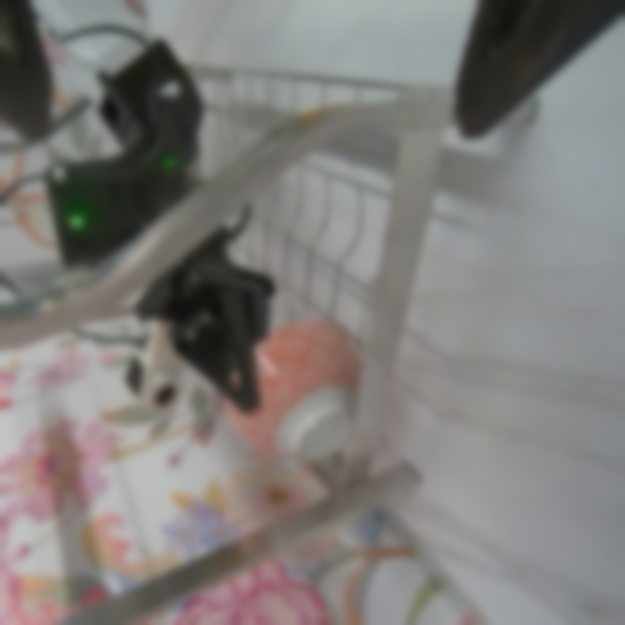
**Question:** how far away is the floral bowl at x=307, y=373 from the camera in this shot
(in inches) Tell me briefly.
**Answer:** Roughly 11.4 inches.

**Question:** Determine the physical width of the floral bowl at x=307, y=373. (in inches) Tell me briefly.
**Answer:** 3.0 inches wide.

